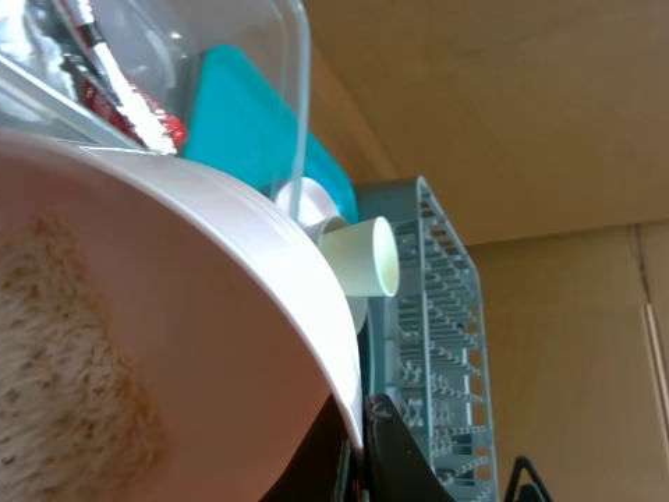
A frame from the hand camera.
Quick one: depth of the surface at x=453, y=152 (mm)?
814 millimetres
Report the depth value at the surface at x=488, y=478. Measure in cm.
83.3 centimetres
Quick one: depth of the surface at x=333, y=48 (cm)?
61.3 centimetres
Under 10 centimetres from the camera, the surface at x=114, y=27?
Nope
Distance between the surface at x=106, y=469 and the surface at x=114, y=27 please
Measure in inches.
10.5 inches
